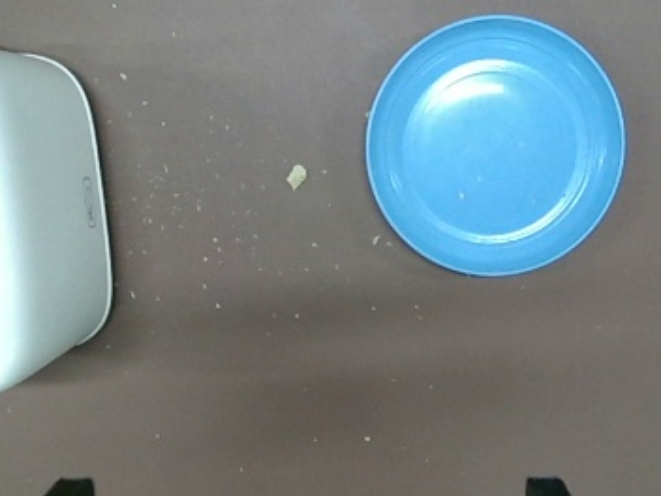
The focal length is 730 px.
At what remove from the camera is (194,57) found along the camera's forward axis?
573mm

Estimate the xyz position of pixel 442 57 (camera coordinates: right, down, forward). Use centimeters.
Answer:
(8.6, -14.7, 55.2)

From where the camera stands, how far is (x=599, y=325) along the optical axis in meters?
0.592

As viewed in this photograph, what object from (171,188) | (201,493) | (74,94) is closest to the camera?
(74,94)

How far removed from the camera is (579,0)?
0.553 m

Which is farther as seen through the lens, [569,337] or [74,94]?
[569,337]

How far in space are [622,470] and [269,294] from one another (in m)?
0.332

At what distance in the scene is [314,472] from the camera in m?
0.622

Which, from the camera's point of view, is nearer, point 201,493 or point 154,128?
point 154,128

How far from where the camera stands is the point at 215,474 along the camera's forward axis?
0.627m

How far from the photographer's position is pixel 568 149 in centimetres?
56.1

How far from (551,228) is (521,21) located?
0.162 meters

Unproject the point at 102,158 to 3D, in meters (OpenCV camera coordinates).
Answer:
(-0.183, -0.072, 0.588)

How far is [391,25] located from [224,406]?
1.114ft

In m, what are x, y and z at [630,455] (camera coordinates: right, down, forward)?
(0.252, 0.174, 0.608)

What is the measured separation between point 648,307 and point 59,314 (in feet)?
1.483

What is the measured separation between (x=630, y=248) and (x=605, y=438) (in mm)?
162

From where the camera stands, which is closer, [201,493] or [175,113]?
[175,113]

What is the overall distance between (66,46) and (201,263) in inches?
7.98

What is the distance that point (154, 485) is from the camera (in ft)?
2.069

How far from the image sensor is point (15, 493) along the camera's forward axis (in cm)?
63.8

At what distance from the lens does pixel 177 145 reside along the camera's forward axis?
1.916ft

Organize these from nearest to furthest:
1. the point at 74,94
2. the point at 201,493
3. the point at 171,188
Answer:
the point at 74,94
the point at 171,188
the point at 201,493
